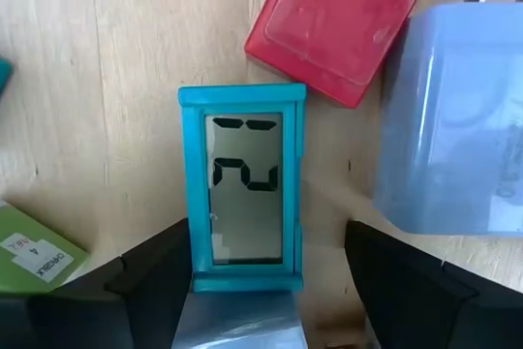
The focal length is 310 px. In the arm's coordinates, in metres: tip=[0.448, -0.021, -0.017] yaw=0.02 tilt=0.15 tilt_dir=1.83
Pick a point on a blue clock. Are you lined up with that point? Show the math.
Blue clock: pixel (243, 189)
Where the gripper would land: (270, 232)
Gap right in the image: about -0.009 m
Gap up in the image: about 0.019 m
Image right, in the arm's axes = (cos(yaw), sin(yaw)) = (cos(0.02), sin(0.02)) = (1.000, 0.020)
Image up, in the arm's axes = (-sin(yaw), cos(yaw)) = (-0.020, 1.000)
Move = gap right * image right + gap up * image up = -0.009 * (1.000, 0.020) + 0.019 * (-0.020, 1.000) = (-0.009, 0.019) m
New position = tip + move = (0.448, -0.021) + (-0.009, 0.019) = (0.439, -0.002) m
Length of the move = sqrt((-0.009)^2 + 0.019^2) = 0.021 m
Lined up (within 0.02 m)? 0.021 >= 0.02, so no
